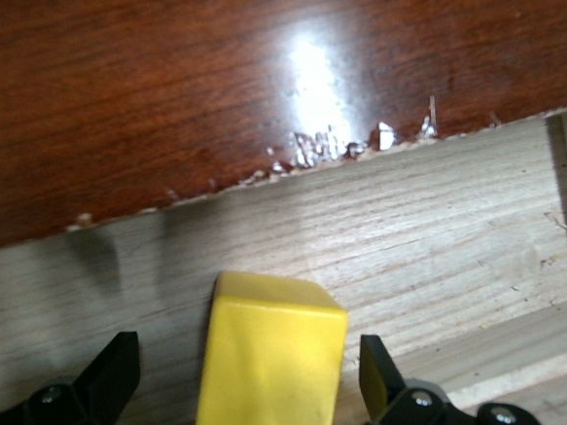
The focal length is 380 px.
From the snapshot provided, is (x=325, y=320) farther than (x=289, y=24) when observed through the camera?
Yes

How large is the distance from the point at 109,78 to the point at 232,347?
0.096 meters

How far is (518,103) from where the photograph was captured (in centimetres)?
9.6

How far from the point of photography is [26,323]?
167 millimetres

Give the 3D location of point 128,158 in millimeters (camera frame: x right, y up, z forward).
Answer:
(-35, 12, 85)

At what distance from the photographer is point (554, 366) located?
174 mm

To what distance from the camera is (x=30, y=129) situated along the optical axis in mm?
82

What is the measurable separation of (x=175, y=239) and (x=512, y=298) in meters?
0.178

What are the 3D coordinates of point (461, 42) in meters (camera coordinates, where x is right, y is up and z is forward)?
(0.045, 0.043, 0.094)

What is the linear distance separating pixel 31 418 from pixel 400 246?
0.161 metres

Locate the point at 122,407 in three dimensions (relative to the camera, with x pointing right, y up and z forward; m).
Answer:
(-0.058, -0.070, 0.133)

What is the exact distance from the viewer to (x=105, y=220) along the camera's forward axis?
86 millimetres

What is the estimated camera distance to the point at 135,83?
8.4cm

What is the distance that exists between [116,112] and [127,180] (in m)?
0.016

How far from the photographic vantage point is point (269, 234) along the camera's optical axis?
0.598 ft

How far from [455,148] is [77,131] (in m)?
0.176

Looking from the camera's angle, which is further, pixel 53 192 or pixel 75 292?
pixel 75 292

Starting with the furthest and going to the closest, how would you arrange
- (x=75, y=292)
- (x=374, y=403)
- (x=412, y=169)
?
(x=412, y=169) > (x=75, y=292) > (x=374, y=403)

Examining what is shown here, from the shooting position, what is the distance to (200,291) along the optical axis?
0.178 m

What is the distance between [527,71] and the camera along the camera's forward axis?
0.096 metres

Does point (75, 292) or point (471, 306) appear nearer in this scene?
point (75, 292)

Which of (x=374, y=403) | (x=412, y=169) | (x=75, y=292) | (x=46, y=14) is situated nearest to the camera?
(x=46, y=14)

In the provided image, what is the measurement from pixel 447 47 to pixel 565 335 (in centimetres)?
17.0
